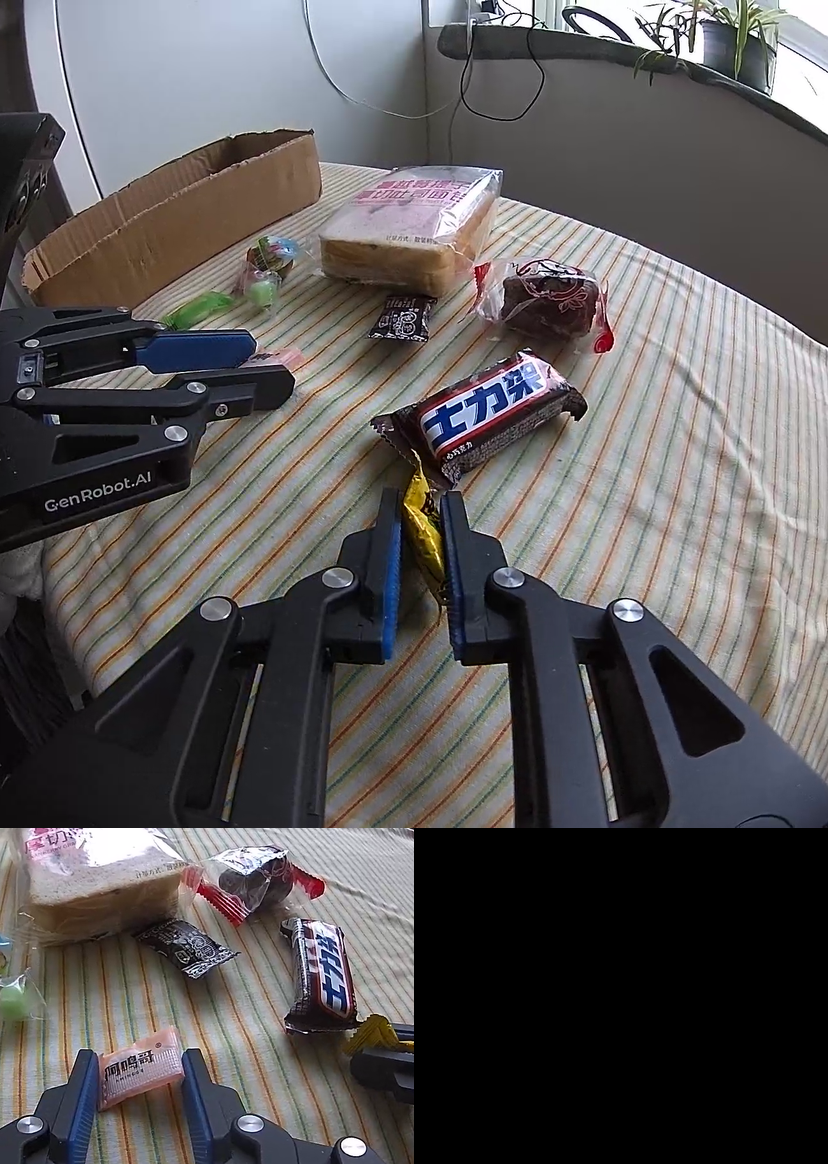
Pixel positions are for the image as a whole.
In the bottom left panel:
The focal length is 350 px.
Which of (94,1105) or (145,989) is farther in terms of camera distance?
(145,989)

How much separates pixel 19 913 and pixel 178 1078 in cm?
10.2

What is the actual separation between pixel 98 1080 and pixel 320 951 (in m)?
0.118

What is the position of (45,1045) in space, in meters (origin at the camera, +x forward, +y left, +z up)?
(0.128, 0.064, -0.021)

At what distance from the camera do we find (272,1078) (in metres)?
0.137

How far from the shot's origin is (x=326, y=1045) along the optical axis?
15.2 centimetres

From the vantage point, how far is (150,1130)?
0.115 metres

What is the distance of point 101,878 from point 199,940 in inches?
2.21

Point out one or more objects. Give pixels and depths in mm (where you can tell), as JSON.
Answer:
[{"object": "yellow candy", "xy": [373, 1032], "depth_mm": 131}, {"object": "chocolate bar", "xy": [323, 977], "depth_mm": 154}, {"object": "clear wrapper", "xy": [253, 876]}, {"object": "bagged bread loaf", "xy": [90, 868], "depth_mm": 153}, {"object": "pink snack packet", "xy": [141, 1075], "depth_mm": 117}, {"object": "small black packet", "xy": [186, 949], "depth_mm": 162}]

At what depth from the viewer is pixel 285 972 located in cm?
17.9

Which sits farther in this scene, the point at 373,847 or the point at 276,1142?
the point at 373,847

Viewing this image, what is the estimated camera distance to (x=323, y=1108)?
13.2cm

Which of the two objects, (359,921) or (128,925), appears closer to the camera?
(128,925)

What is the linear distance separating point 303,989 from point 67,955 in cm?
11.4

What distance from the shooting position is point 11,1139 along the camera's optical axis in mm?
67

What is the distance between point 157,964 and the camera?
166mm

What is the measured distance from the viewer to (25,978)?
0.128 metres

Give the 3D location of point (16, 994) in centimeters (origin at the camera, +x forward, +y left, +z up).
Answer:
(12.3, 7.5, 0.0)
